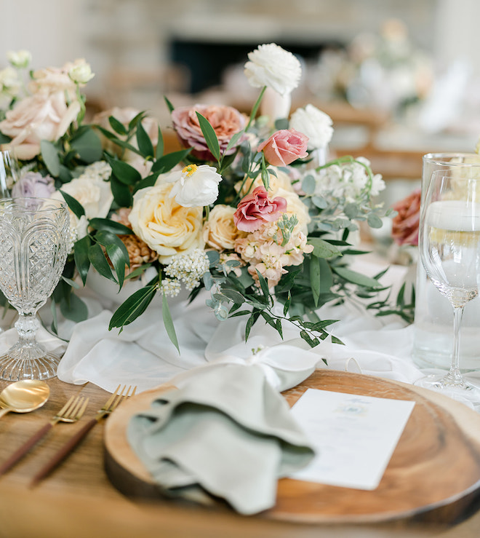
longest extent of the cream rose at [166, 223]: 8 cm
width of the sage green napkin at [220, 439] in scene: 14 cm
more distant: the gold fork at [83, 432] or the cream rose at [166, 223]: the cream rose
